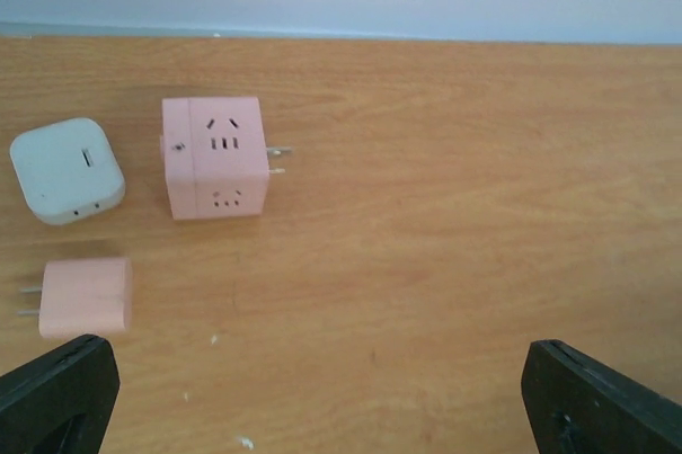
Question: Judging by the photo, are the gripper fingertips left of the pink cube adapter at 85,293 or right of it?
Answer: right

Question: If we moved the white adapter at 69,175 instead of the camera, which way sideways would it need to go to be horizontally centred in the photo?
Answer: right

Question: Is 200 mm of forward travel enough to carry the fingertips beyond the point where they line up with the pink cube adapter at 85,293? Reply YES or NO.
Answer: YES

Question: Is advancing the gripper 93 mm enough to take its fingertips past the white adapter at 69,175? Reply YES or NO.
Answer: NO

